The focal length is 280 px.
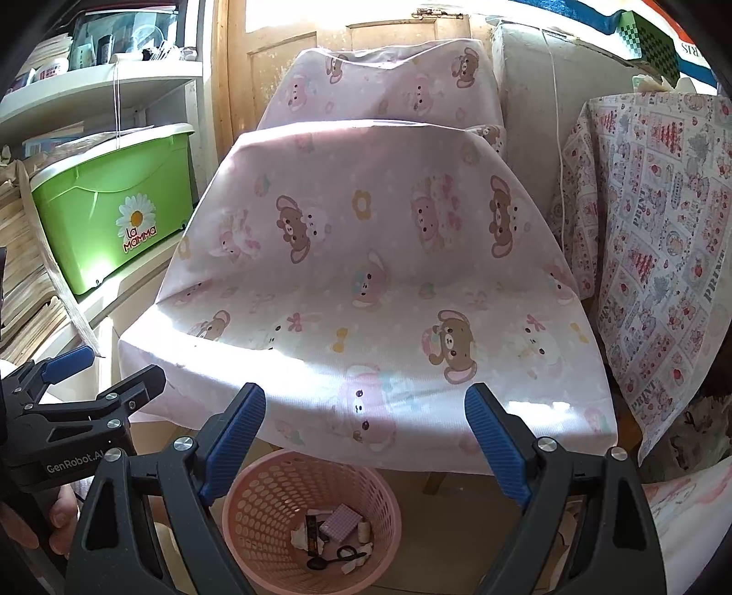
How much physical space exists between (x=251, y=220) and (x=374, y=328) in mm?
219

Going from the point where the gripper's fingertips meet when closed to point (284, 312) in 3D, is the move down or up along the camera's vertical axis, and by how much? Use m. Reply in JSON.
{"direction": "up", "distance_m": 0.032}

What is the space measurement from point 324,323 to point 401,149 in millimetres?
212

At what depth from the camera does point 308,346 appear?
0.871ft

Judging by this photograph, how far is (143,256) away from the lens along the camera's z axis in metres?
0.47

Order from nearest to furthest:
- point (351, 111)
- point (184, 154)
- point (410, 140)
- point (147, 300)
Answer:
point (410, 140) → point (351, 111) → point (147, 300) → point (184, 154)

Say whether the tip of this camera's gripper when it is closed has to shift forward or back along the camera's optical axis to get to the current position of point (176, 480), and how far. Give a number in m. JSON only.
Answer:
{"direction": "back", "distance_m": 0.080}

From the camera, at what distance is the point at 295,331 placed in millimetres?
284

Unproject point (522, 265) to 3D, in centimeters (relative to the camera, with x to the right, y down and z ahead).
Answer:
(20.2, -5.6, 31.8)

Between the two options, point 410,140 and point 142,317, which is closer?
point 410,140

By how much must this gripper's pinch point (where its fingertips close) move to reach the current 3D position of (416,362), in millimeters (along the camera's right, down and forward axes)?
(43, 10, 111)

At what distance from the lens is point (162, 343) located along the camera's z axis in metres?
0.27

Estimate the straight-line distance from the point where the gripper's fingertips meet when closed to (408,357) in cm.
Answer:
12.2

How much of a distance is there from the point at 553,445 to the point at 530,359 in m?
0.19

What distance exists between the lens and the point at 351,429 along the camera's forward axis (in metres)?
0.20

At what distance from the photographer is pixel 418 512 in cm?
45.2

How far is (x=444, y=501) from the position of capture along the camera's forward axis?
1.533 ft

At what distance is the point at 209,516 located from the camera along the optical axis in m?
0.04

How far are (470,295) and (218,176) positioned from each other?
0.38 m

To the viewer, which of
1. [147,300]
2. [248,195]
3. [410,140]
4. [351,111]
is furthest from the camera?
[147,300]

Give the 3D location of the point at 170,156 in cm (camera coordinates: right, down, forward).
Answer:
(-46.1, -36.0, 47.2)

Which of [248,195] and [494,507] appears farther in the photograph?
[494,507]

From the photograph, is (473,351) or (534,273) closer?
(473,351)

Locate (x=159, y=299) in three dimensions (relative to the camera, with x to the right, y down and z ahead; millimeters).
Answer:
(-318, -14, 349)

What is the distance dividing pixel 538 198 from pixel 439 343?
0.42 metres

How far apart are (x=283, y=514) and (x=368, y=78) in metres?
0.82

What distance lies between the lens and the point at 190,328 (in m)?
0.29
